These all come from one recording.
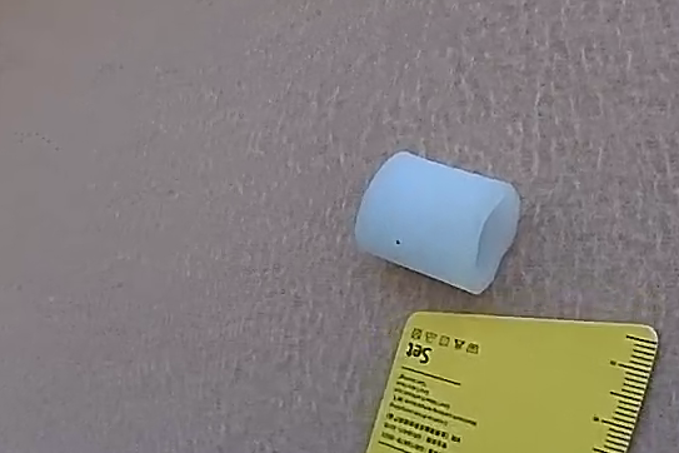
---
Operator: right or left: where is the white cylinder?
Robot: Right
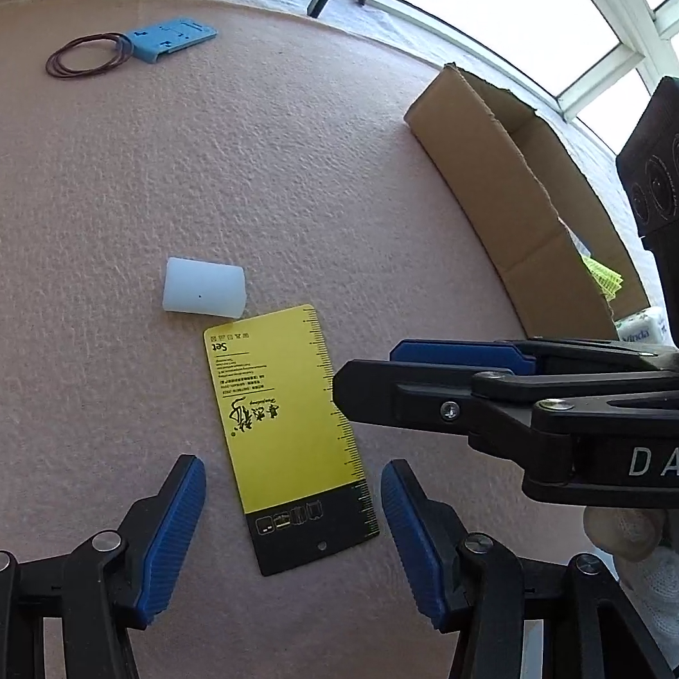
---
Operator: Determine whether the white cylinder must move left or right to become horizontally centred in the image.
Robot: Right
